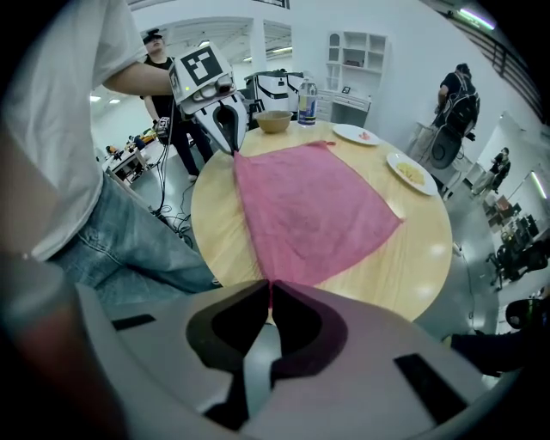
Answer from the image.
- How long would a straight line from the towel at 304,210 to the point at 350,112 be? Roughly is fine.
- 3.04 metres
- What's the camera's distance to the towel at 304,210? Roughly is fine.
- 0.18 metres
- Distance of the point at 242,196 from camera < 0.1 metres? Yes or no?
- No
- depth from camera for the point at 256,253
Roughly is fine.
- 0.16 metres
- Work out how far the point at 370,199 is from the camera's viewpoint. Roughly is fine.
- 0.19 metres
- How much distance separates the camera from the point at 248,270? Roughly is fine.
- 0.15 metres
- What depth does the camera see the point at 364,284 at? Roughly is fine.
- 0.12 metres
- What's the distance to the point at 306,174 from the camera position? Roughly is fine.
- 0.23 metres
